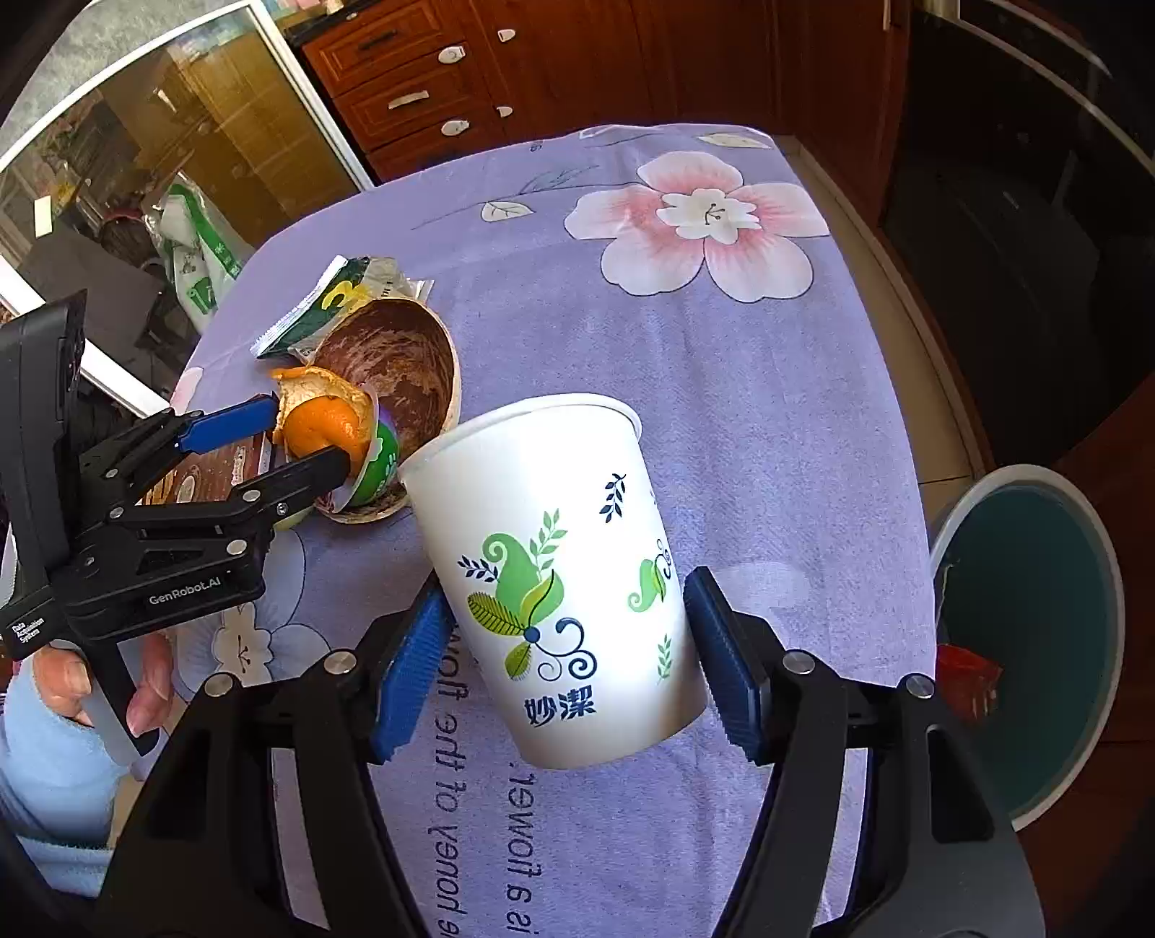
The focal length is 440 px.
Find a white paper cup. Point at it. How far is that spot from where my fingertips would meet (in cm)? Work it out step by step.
Where the fingertips would meet: at (576, 586), depth ≈ 12.9 cm
White paper cup: at (535, 509), depth ≈ 8.9 cm
Forward = object depth − fingertip depth = 8.9 − 12.9 = -4.0 cm
Right of the fingertips ≈ -0.9 cm
Down from the fingertips ≈ -2.7 cm
Distance = √(forward² + right² + down²) = √((-4.0)² + (-0.9)² + (-2.7)²) = 4.9 cm
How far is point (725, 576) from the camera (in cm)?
15.0
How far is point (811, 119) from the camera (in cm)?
75.3
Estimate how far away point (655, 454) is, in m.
0.17
